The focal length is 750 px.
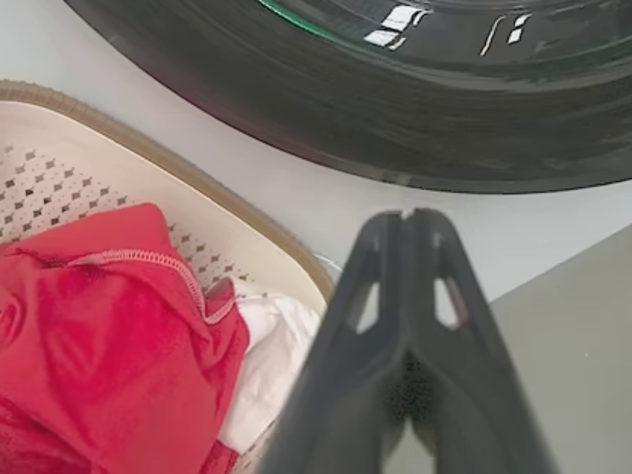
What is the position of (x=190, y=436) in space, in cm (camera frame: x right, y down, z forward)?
(-6.7, 11.0, 44.8)

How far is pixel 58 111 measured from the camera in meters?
0.470

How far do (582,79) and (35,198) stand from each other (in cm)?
35.8

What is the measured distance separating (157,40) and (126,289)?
0.146 meters

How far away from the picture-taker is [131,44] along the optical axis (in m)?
0.390

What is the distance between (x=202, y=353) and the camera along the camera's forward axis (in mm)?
455

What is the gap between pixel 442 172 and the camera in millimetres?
414

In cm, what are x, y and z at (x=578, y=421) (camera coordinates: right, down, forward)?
(30.6, 21.5, 87.9)

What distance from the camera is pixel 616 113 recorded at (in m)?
0.363

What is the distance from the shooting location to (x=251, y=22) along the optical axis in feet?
1.213

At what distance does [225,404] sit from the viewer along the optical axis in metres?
0.477

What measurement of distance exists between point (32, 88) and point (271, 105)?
0.160m

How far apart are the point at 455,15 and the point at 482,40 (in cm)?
2.0

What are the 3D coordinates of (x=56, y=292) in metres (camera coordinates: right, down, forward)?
(-0.147, 0.030, 0.459)

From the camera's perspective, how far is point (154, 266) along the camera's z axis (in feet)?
1.466

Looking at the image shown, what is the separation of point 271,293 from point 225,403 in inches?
2.78

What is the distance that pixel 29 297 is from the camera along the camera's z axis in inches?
17.50
